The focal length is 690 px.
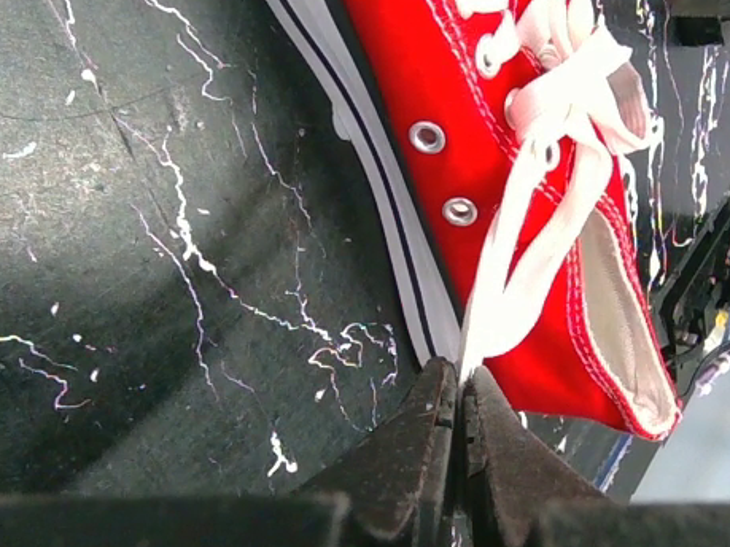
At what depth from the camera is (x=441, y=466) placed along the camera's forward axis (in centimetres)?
9.1

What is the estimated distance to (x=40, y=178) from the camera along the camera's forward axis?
136 millimetres

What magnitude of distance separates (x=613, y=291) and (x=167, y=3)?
0.133 m

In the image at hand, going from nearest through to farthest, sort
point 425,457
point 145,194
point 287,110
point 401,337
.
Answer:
1. point 425,457
2. point 145,194
3. point 287,110
4. point 401,337

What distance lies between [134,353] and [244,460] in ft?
0.149

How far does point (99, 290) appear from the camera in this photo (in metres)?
0.147

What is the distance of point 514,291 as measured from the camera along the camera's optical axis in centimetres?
15.2

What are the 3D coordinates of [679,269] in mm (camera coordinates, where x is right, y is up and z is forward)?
(202, 3, 418)

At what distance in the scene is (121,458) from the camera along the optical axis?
15.8cm

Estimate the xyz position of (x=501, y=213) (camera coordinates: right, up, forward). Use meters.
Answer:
(0.030, 0.013, 0.148)

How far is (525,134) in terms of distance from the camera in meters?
0.150

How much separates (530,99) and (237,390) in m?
0.100

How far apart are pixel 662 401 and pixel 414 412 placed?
0.429 feet

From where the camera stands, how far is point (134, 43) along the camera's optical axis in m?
0.143

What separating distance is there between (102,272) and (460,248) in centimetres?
7.9

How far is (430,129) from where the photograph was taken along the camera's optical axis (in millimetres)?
152

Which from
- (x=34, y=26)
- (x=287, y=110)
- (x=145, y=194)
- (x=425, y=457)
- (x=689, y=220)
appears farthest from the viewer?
(x=689, y=220)

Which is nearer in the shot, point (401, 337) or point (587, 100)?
point (587, 100)

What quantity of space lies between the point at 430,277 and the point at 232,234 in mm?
54

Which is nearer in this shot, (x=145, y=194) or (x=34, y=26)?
(x=34, y=26)

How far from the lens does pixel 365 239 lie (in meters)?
0.200

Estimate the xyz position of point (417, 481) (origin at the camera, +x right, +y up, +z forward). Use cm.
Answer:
(0.6, -2.5, 8.2)

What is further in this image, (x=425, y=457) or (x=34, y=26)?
(x=34, y=26)
